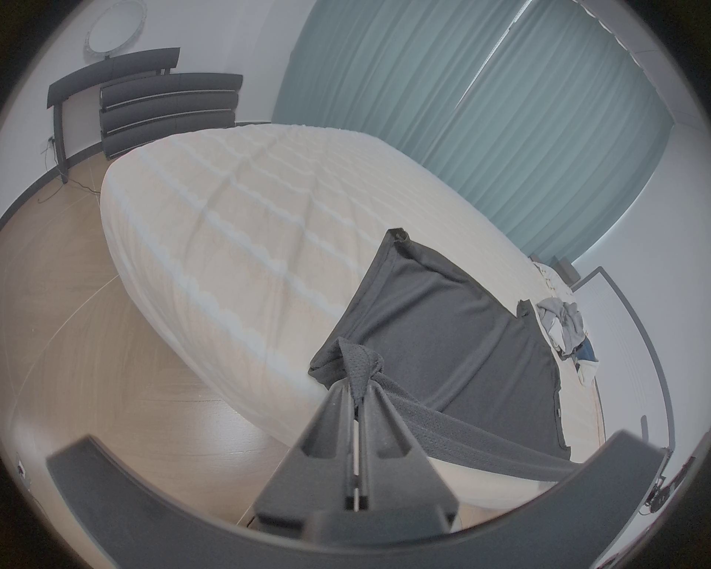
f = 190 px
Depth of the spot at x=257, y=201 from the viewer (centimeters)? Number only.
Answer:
24.4
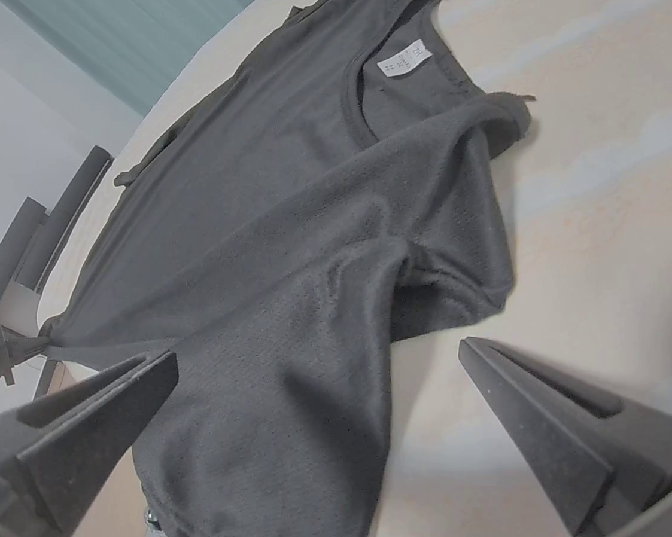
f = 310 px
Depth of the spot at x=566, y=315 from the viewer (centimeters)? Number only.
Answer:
8.0
